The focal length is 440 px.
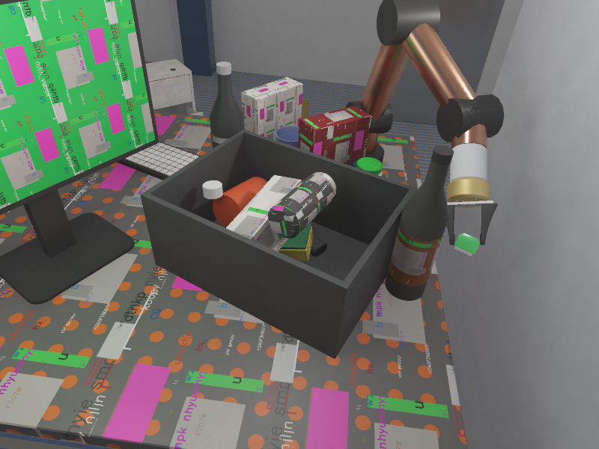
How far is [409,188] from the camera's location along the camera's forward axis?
32.40 inches

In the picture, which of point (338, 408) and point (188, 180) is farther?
point (188, 180)

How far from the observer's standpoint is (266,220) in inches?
30.79

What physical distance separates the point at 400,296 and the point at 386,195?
19.4cm

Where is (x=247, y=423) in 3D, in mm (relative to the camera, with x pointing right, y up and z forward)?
(-75, -287, 638)

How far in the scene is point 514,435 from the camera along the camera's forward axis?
889 millimetres

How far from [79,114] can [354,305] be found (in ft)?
1.90

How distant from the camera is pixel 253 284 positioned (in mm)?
734

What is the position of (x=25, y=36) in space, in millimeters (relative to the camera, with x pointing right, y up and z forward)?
(-407, 280, 658)

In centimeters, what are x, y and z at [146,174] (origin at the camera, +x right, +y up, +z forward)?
(-38.8, 12.6, 111.8)

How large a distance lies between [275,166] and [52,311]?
0.51 meters

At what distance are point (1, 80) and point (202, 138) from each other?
2.113ft

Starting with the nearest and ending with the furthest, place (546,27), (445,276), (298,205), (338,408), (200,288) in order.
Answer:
(338,408) → (298,205) → (200,288) → (546,27) → (445,276)

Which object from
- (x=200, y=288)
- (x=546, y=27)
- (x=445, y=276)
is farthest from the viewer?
(x=445, y=276)

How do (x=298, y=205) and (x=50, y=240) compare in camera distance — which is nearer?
(x=298, y=205)

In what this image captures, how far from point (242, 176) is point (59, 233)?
1.294 ft

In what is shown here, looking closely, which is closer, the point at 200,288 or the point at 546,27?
the point at 200,288

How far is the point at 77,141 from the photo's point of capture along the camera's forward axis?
794 mm

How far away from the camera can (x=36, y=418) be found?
628 mm

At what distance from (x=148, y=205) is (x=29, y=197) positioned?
20.5cm

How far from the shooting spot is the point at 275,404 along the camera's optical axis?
26.04 inches

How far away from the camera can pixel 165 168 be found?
1.11m

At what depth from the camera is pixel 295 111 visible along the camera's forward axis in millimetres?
1139
